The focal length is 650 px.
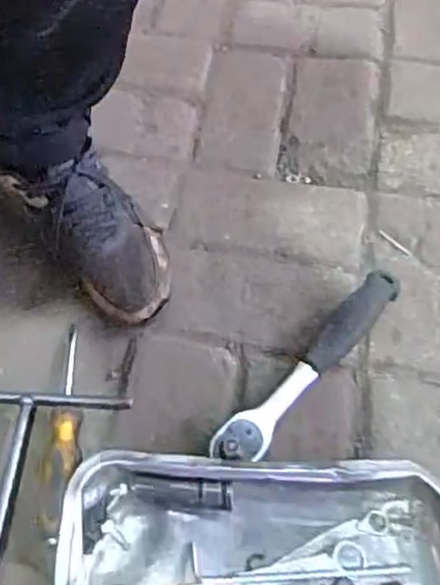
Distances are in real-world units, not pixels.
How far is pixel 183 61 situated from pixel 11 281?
0.387m

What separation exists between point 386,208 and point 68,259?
1.142 feet

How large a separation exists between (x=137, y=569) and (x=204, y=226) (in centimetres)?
34.0

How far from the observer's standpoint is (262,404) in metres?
0.611

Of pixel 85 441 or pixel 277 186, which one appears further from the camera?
pixel 277 186

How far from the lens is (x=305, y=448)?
610mm

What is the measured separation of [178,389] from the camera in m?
0.626

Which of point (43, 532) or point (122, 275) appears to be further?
point (122, 275)

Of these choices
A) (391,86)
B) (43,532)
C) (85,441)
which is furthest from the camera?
(391,86)

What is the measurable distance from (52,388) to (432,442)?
0.337 m

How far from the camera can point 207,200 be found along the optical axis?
0.743m

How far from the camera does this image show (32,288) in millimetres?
667

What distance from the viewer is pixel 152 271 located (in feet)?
2.113

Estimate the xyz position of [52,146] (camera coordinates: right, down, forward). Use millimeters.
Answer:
(-157, -137, 583)

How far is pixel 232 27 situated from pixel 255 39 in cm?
3.9

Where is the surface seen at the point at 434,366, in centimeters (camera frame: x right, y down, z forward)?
(19.2, 6.2, 64.9)

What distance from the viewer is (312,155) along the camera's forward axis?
77.1 centimetres

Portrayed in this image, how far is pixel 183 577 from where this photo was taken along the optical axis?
1.799ft

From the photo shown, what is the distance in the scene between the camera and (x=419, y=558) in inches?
22.04

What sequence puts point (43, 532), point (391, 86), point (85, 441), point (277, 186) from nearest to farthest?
point (43, 532) < point (85, 441) < point (277, 186) < point (391, 86)

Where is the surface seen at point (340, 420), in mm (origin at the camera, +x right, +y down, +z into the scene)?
(102, 108, 623)

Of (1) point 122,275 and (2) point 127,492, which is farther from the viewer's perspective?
(1) point 122,275

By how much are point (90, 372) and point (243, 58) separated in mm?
475
